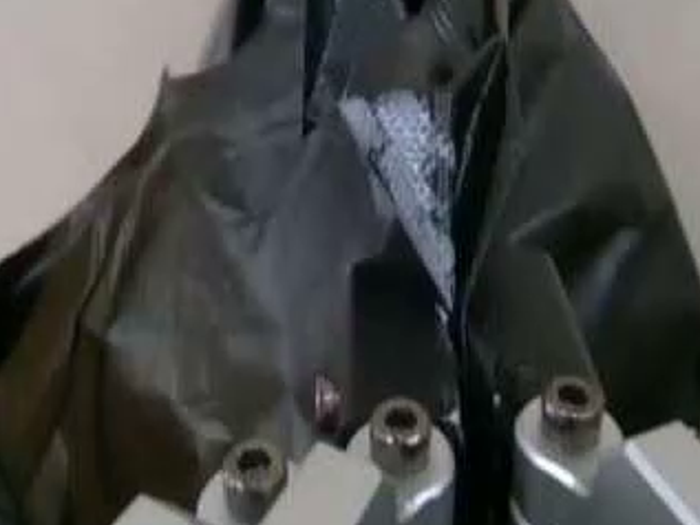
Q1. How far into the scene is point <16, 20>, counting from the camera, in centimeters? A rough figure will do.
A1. Depth: 52 centimeters.

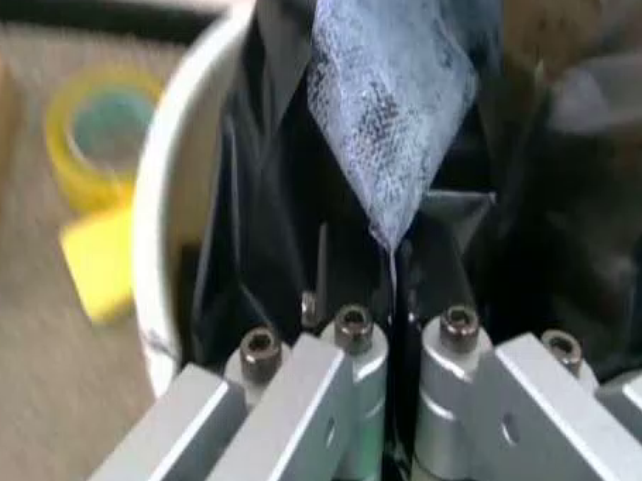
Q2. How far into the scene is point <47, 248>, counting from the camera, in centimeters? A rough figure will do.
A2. Depth: 43 centimeters.

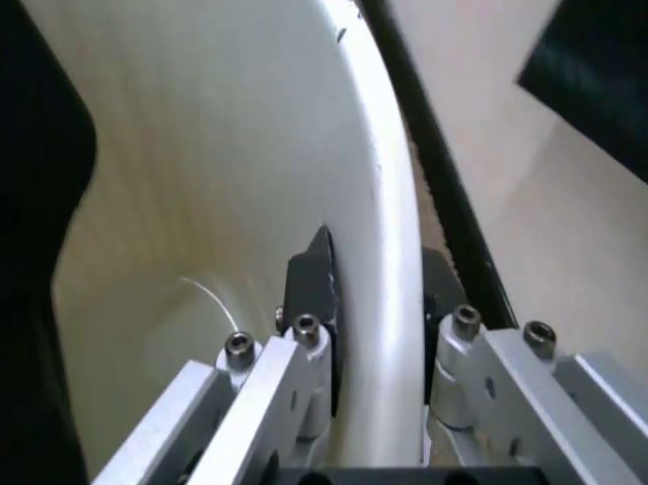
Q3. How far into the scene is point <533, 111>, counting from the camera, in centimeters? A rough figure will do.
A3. Depth: 27 centimeters.

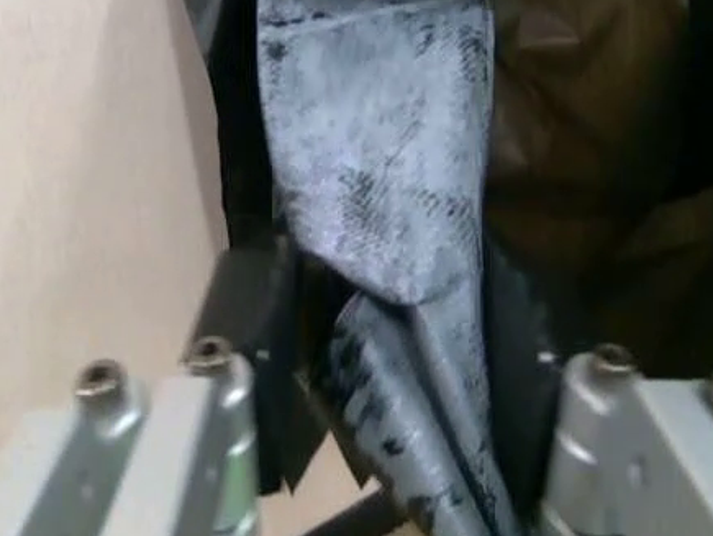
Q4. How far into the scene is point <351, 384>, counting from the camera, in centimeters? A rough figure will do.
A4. Depth: 11 centimeters.

